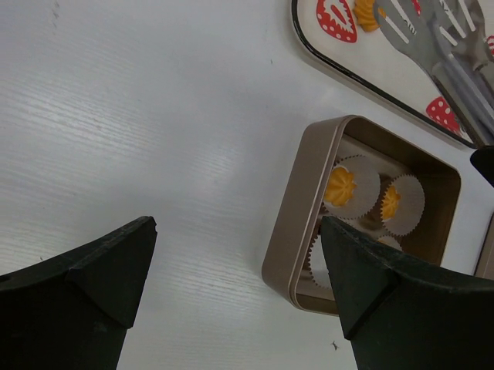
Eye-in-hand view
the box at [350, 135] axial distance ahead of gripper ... 0.17 metres
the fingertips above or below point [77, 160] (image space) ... Below
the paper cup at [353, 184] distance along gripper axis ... 0.13 metres
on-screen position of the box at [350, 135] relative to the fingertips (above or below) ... Above
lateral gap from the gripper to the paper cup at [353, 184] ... Right: 0.12 metres
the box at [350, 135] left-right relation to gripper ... Right
